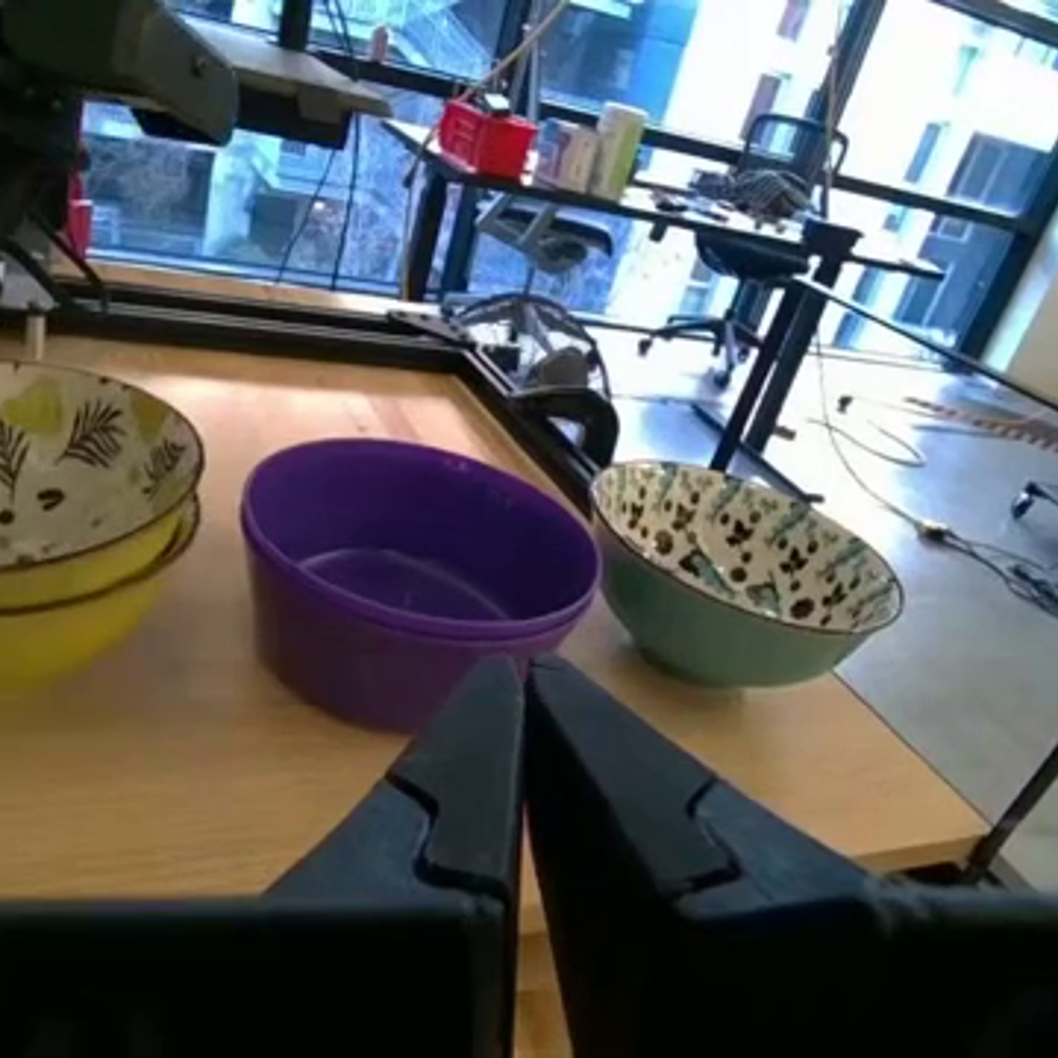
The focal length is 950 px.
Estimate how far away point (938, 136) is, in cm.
365.9
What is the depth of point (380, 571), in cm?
35.6
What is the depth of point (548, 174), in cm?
230.3
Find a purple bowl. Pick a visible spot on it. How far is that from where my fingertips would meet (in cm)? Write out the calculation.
Where the fingertips would meet: pixel (531, 693), depth ~ 10.9 cm
Purple bowl: pixel (415, 533), depth ~ 36.1 cm
Ahead = object depth - fingertip depth = 36.1 - 10.9 = 25.2 cm
Right of the fingertips ~ -1.9 cm
Down from the fingertips ~ -1.8 cm
Distance = sqrt(ahead**2 + right**2 + down**2) = sqrt(25.2**2 + (-1.9)**2 + (-1.8)**2) = 25.3 cm
